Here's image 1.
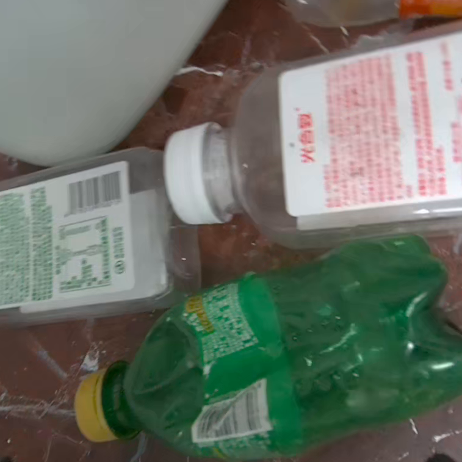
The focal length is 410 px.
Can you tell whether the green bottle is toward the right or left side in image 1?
Right.
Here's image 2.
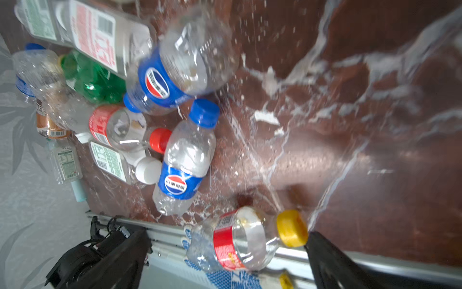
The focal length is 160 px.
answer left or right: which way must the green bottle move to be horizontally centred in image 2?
Right.
